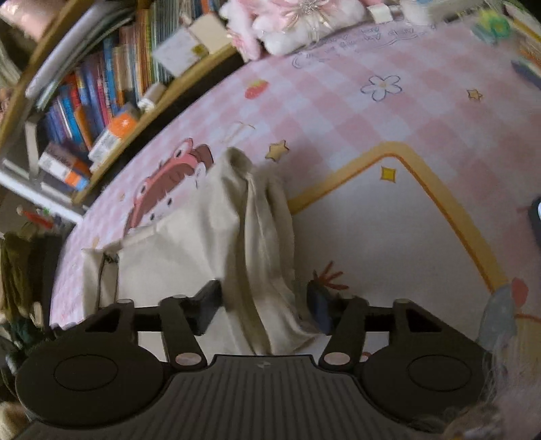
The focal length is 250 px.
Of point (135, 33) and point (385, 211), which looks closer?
point (385, 211)

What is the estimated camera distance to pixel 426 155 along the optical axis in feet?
0.50

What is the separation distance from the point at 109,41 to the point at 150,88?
0.14 metres

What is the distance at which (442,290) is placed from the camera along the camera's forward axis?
11.7 cm

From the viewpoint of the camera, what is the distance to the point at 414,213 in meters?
0.14

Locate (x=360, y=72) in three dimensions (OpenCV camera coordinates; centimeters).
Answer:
(10.5, -16.3, 21.9)

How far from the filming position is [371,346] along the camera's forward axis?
0.12 metres

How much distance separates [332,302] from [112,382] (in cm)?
7.8

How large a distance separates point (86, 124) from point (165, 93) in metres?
0.22

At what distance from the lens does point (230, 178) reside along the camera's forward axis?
15.2cm

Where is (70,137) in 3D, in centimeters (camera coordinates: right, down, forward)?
(-45.5, -20.8, 44.8)

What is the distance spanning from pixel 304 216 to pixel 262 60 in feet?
0.97

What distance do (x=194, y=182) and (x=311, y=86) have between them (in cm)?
17.5

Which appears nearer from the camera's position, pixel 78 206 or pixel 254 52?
pixel 254 52

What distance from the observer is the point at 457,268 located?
0.12 meters

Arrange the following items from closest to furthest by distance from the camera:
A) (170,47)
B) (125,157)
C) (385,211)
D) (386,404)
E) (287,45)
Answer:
(386,404)
(385,211)
(287,45)
(170,47)
(125,157)

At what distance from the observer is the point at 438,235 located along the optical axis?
13.0 centimetres

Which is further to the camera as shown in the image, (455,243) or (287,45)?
(287,45)

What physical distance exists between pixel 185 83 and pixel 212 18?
0.437 feet

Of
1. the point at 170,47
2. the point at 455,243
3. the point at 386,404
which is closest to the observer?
the point at 386,404

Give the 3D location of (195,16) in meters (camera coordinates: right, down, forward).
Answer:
(-0.122, -0.387, 0.338)

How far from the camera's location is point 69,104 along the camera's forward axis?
1.274 ft

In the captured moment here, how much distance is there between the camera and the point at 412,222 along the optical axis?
0.470ft
